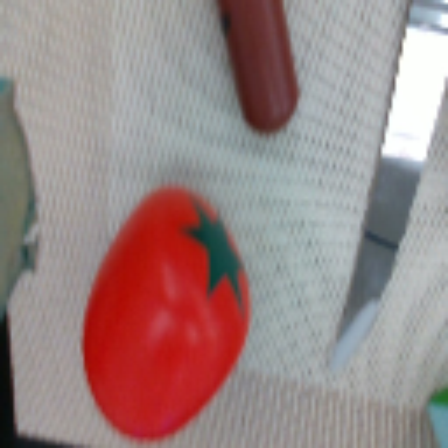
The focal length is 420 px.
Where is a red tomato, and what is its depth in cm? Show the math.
Location: (169, 313)
Endpoints: (94, 281), (238, 353)
Size in pixels = sqrt((238 - 94)**2 + (353 - 281)**2) = 161 px
True size ~ 4.9 cm
Distance from the camera = focal length * true size / size in pixels = 420 * 4.9 / 161 = 12.8 cm
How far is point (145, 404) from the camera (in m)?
0.136
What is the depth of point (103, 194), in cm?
15.9
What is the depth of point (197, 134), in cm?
15.6
